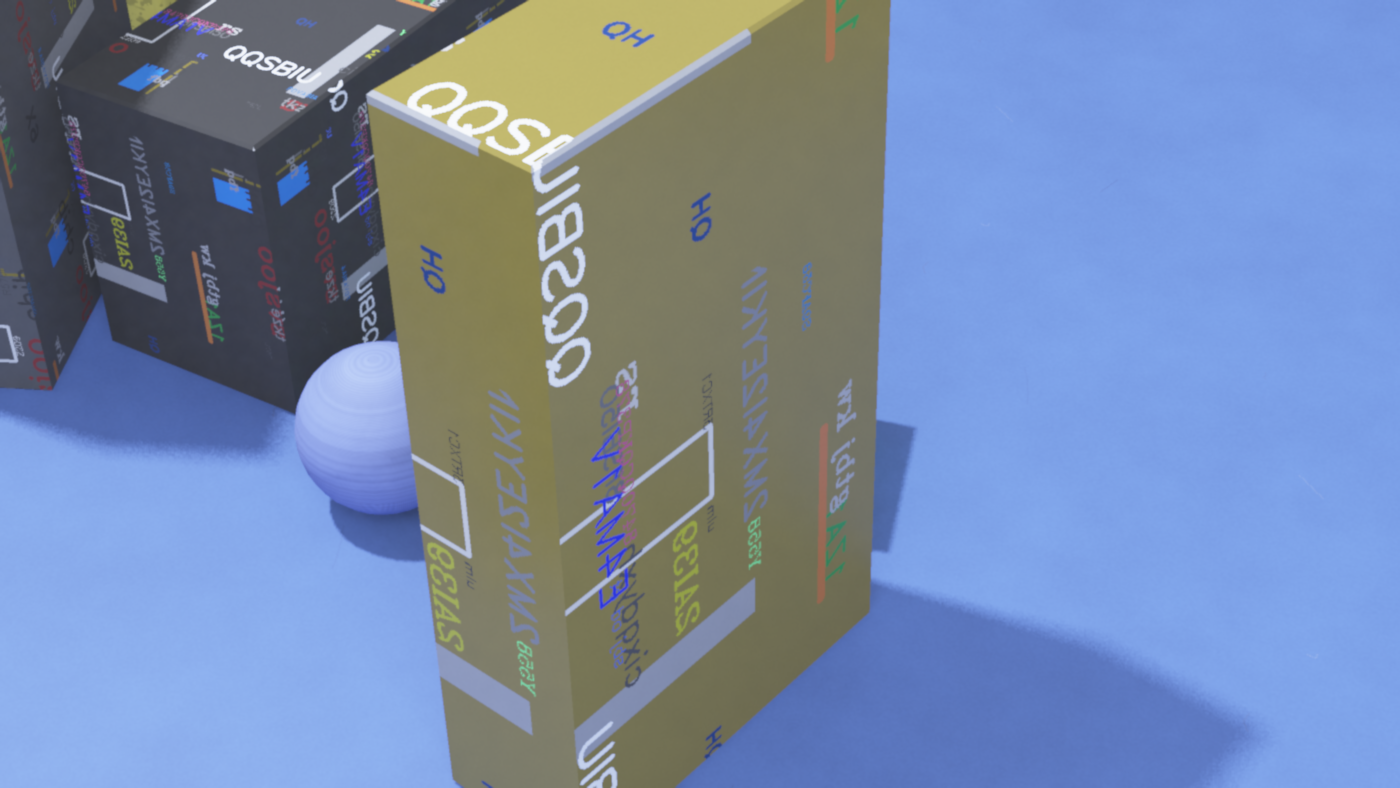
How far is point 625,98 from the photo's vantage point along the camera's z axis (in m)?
0.382

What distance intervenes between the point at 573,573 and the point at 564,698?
31 mm

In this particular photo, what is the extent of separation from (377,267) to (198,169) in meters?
0.060

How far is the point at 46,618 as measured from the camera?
0.530m

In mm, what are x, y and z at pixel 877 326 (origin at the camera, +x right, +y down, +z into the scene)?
(35, -13, 475)

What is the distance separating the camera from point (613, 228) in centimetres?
39.0

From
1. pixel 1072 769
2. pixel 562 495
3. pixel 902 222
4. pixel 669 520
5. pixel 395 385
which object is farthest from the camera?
pixel 902 222

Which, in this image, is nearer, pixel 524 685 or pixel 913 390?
pixel 524 685

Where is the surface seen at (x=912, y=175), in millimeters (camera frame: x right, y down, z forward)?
(59, -61, 660)

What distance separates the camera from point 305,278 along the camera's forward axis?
1.861 ft

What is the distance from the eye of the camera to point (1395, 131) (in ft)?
2.208

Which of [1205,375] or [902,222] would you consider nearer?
[1205,375]

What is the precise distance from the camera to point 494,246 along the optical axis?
384 mm

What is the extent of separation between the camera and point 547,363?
15.40 inches

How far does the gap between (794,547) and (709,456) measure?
49 millimetres

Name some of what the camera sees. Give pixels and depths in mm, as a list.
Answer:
- ball (358,430): 529 mm

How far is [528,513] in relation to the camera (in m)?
0.418
